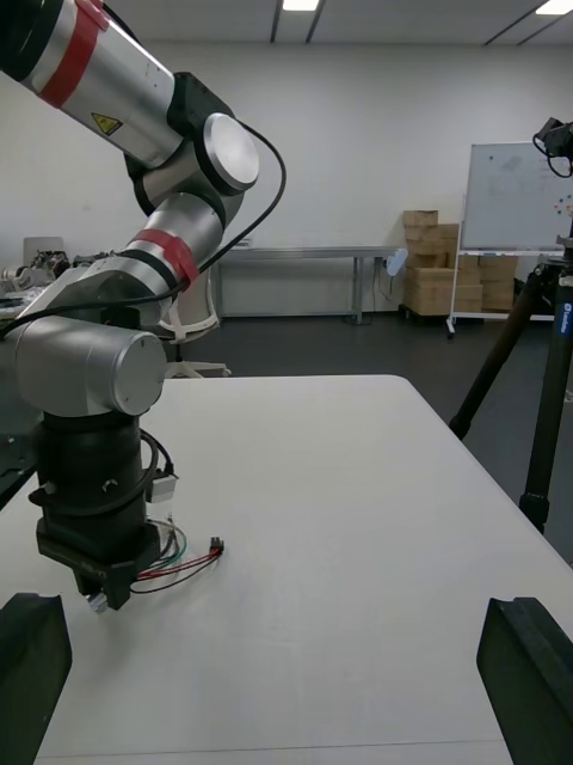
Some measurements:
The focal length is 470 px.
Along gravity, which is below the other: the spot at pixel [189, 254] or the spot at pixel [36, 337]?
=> the spot at pixel [36, 337]
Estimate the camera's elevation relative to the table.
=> 0.366 metres
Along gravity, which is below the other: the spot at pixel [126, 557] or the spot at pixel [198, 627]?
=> the spot at pixel [198, 627]
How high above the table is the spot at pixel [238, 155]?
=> 0.439 metres
